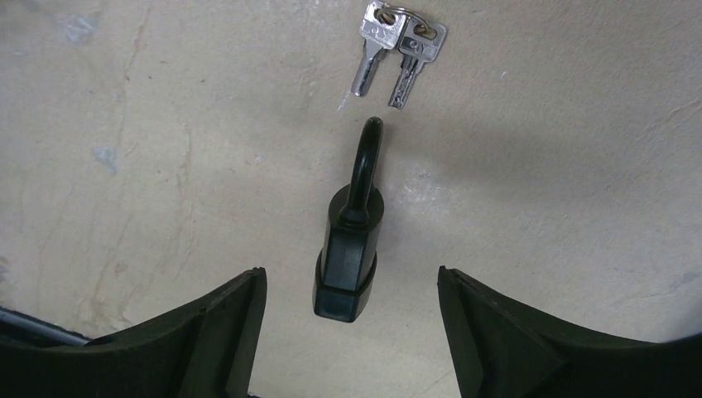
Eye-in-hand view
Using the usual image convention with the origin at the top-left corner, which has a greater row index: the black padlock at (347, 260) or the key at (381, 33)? the black padlock
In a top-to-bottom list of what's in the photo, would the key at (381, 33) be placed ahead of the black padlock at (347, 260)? yes
